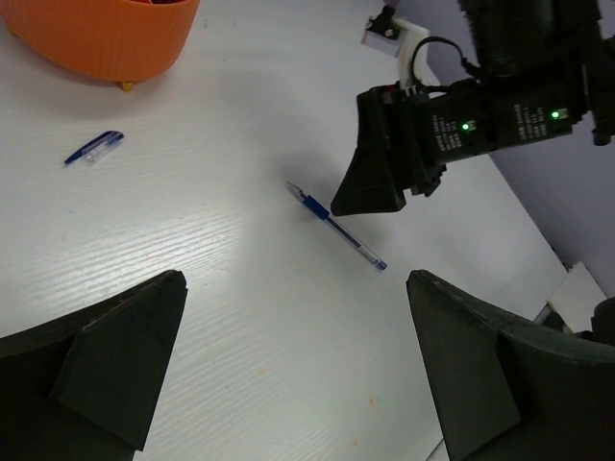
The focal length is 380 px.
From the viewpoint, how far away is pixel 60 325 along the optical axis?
90mm

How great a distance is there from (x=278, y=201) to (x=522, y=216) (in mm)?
483

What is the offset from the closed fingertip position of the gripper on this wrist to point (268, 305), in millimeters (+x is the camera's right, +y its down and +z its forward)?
(-29, 42, 164)

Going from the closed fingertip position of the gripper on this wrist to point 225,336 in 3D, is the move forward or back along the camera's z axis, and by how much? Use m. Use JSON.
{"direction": "forward", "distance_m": 0.133}

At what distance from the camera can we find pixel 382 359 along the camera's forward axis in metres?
0.351

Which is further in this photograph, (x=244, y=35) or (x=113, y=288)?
(x=244, y=35)

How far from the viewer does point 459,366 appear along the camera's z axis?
10.1 cm

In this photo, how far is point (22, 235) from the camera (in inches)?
9.53

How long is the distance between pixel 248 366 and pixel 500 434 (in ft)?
0.746

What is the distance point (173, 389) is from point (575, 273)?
67.8cm

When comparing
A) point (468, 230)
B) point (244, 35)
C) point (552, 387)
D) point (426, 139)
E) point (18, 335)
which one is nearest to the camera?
point (552, 387)

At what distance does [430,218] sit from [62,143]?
1.340 ft

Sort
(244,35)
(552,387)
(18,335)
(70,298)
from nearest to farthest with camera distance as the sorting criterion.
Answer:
(552,387) → (18,335) → (70,298) → (244,35)

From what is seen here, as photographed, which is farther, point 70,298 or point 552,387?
point 70,298

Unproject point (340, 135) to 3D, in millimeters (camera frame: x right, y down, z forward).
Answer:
(38, -125, 471)

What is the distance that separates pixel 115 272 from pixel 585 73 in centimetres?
33.8

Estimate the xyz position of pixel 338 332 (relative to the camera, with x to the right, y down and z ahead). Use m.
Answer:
(0.026, 0.087, 0.338)

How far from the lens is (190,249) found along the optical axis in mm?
300

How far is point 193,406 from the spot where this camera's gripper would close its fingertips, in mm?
159

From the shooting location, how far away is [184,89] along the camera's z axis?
1.215ft

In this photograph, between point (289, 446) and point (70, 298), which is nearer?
point (70, 298)

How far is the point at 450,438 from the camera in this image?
0.108m

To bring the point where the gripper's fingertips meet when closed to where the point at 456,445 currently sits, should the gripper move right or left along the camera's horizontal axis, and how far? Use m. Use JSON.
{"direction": "right", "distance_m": 0.047}

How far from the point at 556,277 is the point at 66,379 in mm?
702

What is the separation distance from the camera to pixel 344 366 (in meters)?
0.326

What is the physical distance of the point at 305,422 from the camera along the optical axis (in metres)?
0.285

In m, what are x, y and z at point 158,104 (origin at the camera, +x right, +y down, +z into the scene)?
(-0.141, -0.122, 0.346)
